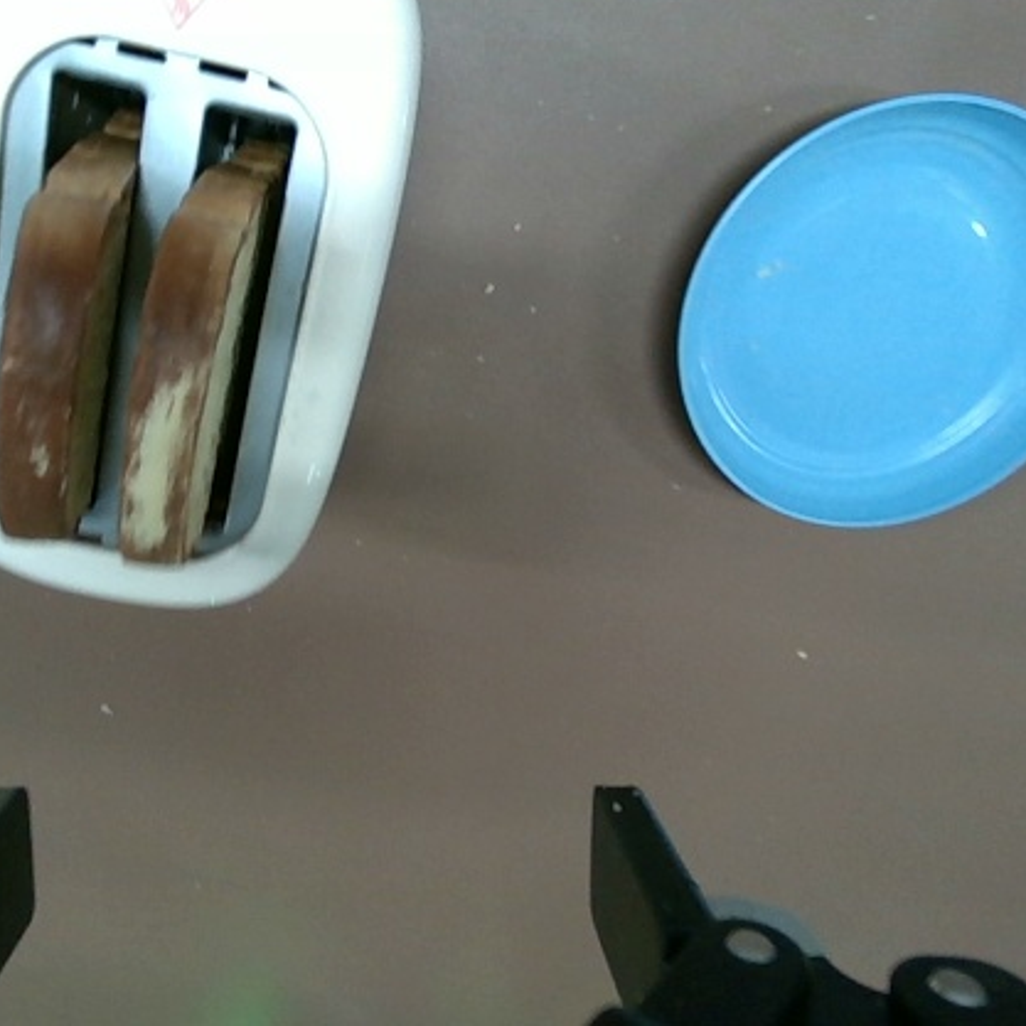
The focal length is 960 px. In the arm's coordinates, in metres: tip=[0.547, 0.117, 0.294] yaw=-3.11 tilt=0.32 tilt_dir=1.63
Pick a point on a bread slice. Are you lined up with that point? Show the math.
Bread slice: pixel (62, 294)
Spot straight below the gripper: (336, 460)
Error right in the image: about -0.060 m
Error up in the image: about 0.068 m
Image right, in the arm's axes = (cos(yaw), sin(yaw)) = (cos(-3.11), sin(-3.11)) = (-1.000, -0.032)
Image up, in the arm's axes = (-sin(yaw), cos(yaw)) = (0.032, -1.000)
Move = error right * image right + error up * image up = -0.060 * (-1.000, -0.032) + 0.068 * (0.032, -1.000) = (0.062, -0.066) m
Goal = tip + move = (0.547, 0.117) + (0.062, -0.066) = (0.609, 0.051) m
Distance to move = sqrt(0.062^2 + (-0.066)^2) = 0.091 m
Lined up (within 0.02 m)? 0.091 >= 0.02, so no
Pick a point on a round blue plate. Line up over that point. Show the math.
Round blue plate: pixel (904, 298)
Spot straight below the gripper: (336, 460)
Error right in the image: about 0.259 m
Error up in the image: about 0.007 m
Image right, in the arm's axes = (cos(yaw), sin(yaw)) = (cos(-3.11), sin(-3.11)) = (-1.000, -0.032)
Image up, in the arm's axes = (-sin(yaw), cos(yaw)) = (0.032, -1.000)
Move = error right * image right + error up * image up = 0.259 * (-1.000, -0.032) + 0.007 * (0.032, -1.000) = (-0.259, -0.015) m
Goal = tip + move = (0.547, 0.117) + (-0.259, -0.015) = (0.288, 0.102) m
Distance to move = sqrt((-0.259)^2 + (-0.015)^2) = 0.259 m
Lined up before moving (within 0.02 m)? 0.259 >= 0.02, so no
